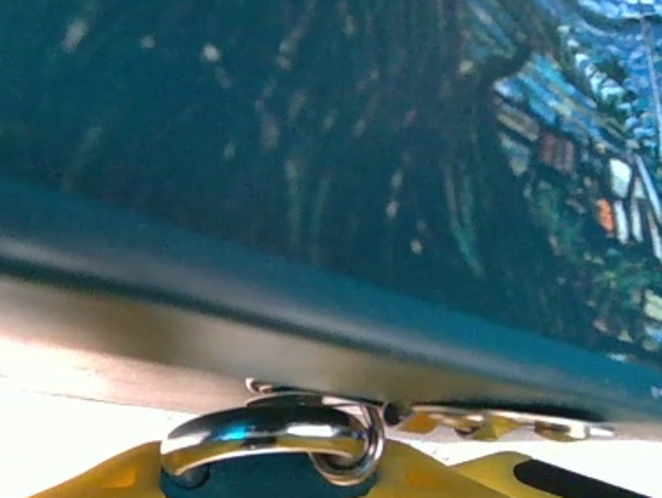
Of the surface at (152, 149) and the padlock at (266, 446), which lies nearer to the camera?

The surface at (152, 149).

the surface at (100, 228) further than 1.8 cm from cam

Yes.

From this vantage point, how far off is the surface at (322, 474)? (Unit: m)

0.076 m.

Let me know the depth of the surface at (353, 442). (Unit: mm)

75 mm.

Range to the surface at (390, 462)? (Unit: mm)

85 mm.

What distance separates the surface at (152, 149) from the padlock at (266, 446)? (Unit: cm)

3.8 cm.

